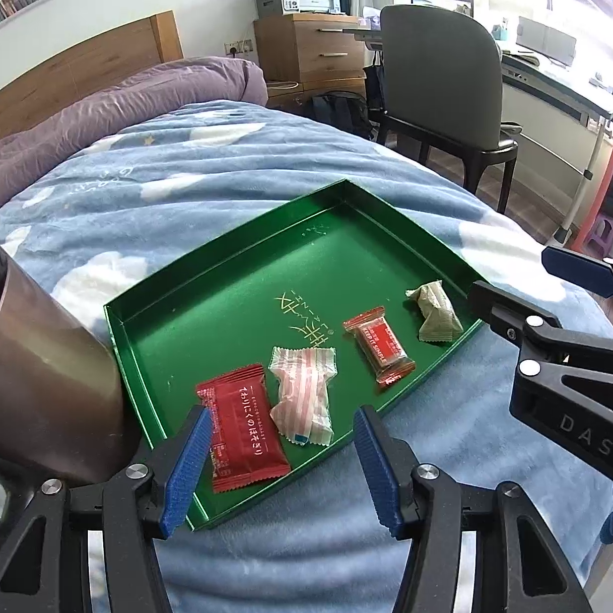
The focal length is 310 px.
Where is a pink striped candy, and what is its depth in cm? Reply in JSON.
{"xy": [304, 393], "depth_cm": 19.9}
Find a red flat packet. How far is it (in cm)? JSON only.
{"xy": [246, 433], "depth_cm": 20.3}
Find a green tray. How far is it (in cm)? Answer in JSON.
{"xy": [229, 277], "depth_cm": 29.5}
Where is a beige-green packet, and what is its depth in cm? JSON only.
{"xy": [435, 311], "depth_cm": 22.3}
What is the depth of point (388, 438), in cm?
9.2
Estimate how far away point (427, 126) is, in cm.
71.5
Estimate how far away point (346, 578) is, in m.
0.143
